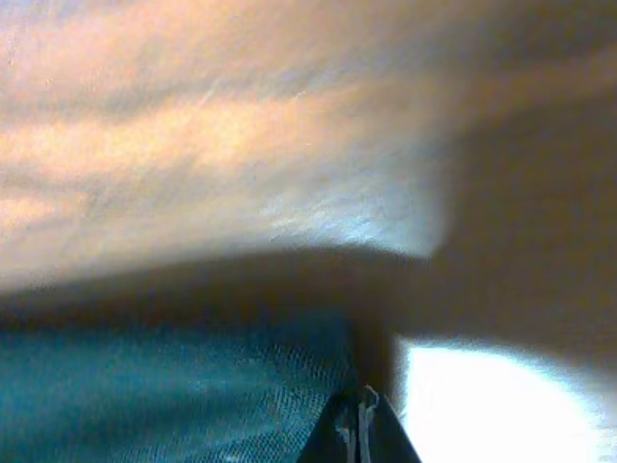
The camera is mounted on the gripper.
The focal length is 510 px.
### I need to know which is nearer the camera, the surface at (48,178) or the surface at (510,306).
the surface at (510,306)

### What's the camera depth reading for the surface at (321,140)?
4.2in

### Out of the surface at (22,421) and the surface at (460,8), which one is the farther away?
the surface at (22,421)

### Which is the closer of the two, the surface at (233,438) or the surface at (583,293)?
the surface at (583,293)

